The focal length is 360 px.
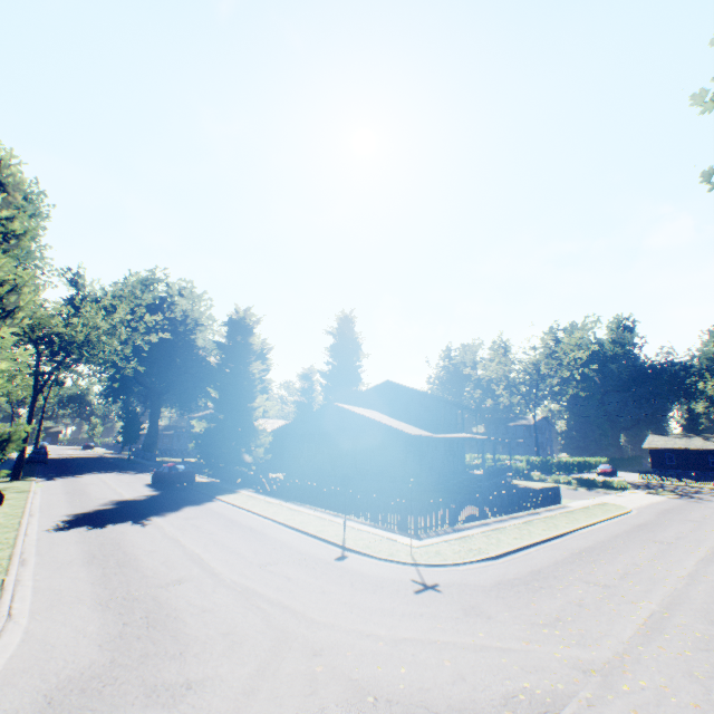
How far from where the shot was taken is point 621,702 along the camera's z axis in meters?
5.38

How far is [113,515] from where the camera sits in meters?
16.7

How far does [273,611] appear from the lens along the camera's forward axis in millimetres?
7836

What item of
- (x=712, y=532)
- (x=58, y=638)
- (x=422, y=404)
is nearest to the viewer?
(x=58, y=638)

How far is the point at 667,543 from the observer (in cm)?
1482

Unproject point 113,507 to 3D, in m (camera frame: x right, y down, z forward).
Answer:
(-12.80, 7.88, 18.75)

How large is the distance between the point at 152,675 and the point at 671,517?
2700 centimetres

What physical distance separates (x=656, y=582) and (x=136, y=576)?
14.7 meters

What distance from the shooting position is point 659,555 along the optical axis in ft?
43.2

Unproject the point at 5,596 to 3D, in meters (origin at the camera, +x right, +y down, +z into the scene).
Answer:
(-7.88, 5.35, 7.99)

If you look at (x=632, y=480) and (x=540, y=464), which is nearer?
(x=632, y=480)

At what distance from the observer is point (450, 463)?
36.5 m

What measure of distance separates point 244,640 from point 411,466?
22.0 meters

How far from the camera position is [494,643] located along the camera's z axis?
6871 mm

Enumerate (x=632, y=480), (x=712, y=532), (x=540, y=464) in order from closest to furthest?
(x=712, y=532), (x=632, y=480), (x=540, y=464)

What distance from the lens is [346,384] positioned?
57.6 metres

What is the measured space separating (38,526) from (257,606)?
41.3 ft

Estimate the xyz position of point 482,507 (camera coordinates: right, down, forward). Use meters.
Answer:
(6.43, 7.68, 18.28)

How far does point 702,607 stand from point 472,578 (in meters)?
5.40

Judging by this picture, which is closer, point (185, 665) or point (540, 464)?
point (185, 665)

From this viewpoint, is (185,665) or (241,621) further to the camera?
(241,621)

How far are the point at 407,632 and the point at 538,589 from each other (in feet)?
14.9

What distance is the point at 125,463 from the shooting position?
47.7m
